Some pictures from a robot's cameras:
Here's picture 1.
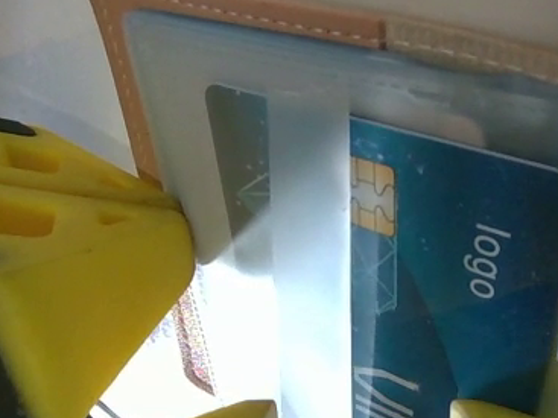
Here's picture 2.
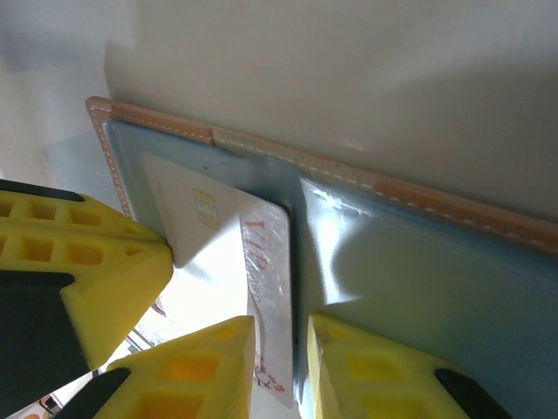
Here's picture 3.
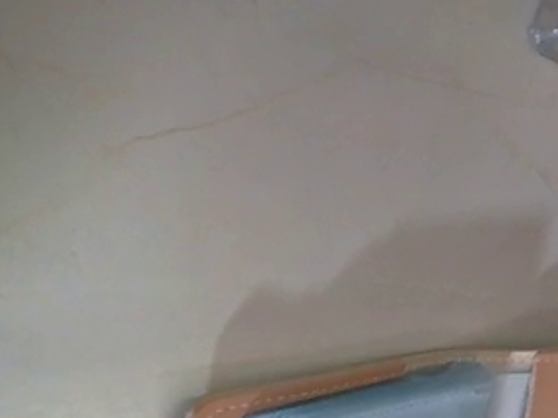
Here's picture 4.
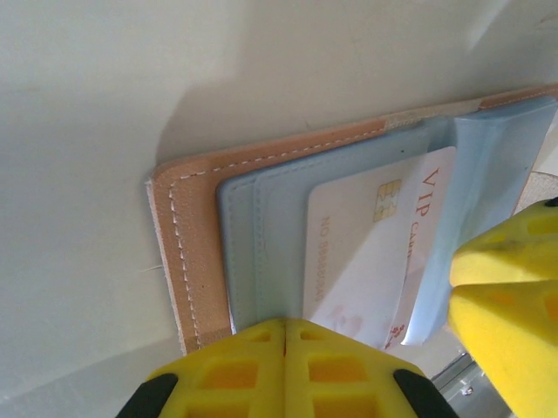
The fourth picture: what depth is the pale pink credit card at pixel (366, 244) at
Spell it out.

ninety-nine millimetres

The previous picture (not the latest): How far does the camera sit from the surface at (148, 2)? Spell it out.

one hundred thirty-four millimetres

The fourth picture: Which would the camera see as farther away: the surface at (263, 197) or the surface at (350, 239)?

the surface at (350, 239)

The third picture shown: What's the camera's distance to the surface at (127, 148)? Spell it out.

one hundred thirty-nine millimetres

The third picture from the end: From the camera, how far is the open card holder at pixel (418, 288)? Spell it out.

sixty-six millimetres

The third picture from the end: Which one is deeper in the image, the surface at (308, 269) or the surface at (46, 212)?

the surface at (46, 212)

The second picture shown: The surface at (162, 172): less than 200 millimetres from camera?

yes

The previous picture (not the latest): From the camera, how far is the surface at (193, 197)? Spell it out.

one hundred forty-seven millimetres

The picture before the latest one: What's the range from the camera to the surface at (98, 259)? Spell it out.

one hundred forty-one millimetres

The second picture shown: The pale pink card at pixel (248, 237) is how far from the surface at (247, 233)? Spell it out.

one millimetre

